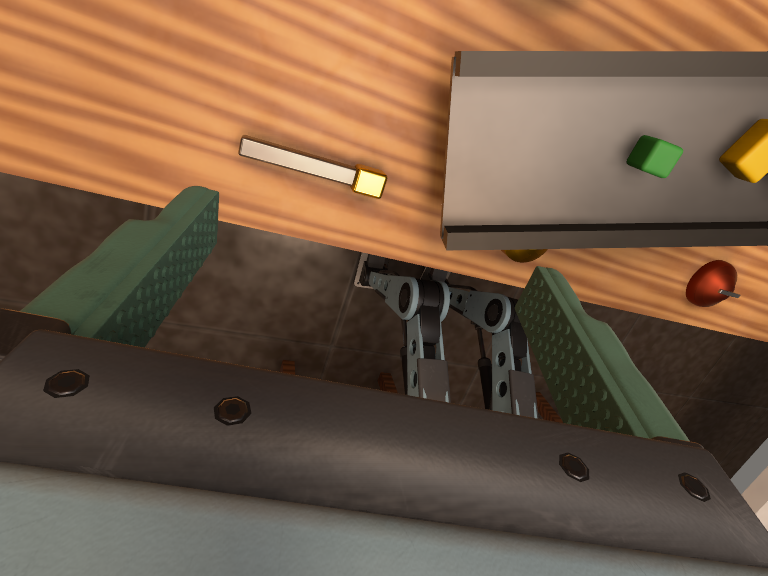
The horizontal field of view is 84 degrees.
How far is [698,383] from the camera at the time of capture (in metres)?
2.047

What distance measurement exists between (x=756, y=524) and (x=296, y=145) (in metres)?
0.415

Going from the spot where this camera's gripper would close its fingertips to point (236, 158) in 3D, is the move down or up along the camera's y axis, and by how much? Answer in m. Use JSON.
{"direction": "up", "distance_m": 0.111}

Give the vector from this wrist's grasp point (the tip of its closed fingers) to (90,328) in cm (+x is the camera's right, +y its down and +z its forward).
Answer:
(-5.3, 1.9, -7.2)

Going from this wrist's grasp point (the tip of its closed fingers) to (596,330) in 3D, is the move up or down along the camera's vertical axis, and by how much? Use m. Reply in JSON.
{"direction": "down", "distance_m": 0.024}

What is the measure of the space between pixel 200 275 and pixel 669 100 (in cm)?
119.8

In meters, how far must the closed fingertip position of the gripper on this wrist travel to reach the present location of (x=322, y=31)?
0.313

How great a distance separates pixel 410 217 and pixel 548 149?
0.507ft

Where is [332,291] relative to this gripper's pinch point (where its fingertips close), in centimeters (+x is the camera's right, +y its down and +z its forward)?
(-16.5, 2.3, 123.6)

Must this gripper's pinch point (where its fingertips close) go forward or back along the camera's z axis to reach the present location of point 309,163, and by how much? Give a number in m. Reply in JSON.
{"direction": "forward", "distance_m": 0.258}

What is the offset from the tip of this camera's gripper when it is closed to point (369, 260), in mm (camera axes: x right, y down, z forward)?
(-43, -72, 1160)

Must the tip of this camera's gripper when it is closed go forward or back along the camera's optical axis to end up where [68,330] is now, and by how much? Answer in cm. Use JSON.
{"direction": "back", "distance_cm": 7.7}

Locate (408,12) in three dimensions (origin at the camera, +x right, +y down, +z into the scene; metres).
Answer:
(0.022, -0.246, 0.384)

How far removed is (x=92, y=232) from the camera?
3.765 feet

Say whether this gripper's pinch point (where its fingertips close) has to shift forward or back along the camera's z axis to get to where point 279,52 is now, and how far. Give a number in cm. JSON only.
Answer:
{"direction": "forward", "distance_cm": 22.4}

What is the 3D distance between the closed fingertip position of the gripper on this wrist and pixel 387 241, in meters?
0.334

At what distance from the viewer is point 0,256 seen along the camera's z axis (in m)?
1.126

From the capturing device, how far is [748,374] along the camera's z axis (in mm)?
2102

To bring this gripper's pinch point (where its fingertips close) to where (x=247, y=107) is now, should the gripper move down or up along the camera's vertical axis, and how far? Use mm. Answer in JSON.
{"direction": "up", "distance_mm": 152}

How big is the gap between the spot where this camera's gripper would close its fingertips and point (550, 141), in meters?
0.305
